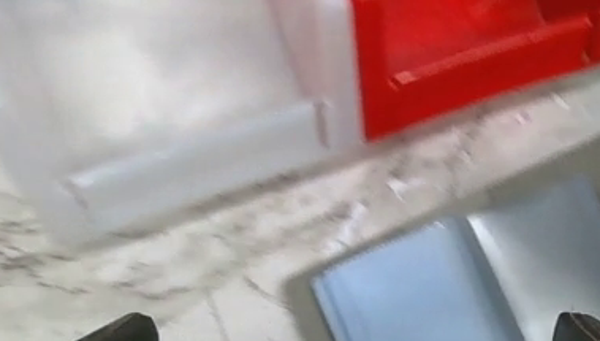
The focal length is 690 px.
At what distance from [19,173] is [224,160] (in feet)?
0.221

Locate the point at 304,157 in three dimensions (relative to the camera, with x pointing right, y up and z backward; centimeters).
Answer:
(0.3, 0.4, -27.1)

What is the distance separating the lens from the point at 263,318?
0.290m

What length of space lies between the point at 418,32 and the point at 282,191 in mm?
94

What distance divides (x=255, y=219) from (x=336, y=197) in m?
0.036

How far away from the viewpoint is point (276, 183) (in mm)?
299

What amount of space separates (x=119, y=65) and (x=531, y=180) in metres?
0.185

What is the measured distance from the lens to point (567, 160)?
309 millimetres

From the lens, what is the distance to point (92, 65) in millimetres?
298

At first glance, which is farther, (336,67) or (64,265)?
(64,265)

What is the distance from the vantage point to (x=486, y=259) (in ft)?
0.968

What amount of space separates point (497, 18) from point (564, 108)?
0.174 feet

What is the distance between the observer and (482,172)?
1.016 ft

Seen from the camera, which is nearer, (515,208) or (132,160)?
(132,160)

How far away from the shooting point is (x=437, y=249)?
30.0cm

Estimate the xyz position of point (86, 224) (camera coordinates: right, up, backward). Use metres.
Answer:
(-0.075, -0.020, -0.256)

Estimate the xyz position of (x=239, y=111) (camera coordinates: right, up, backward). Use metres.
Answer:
(-0.024, 0.024, -0.300)

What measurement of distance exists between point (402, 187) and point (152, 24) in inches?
4.95

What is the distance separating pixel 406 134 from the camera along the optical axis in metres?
0.309

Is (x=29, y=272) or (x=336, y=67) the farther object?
(x=29, y=272)

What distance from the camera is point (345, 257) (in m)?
0.297
